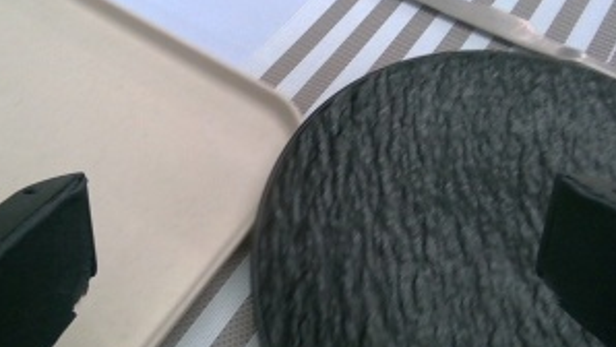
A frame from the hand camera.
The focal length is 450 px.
### The point at (242, 300) further away than the point at (174, 151)? Format: JSON
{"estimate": false}

### The point at (91, 284) further away than the point at (98, 145)? Format: JSON
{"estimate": false}

### Compute the norm of the vector from the point at (228, 143) to the point at (242, 300). Report lengths in metres. Format: JSON
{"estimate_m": 0.078}

### Camera distance of the point at (269, 147)? Report lengths in metres. Format: JSON
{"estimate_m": 0.222}

### Can you tell if the point at (228, 143) is more than 0.5m away from the camera? Format: JSON
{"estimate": false}

### what depth is the point at (98, 42) at
Report lengths in metres. Format: JSON
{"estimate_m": 0.255}

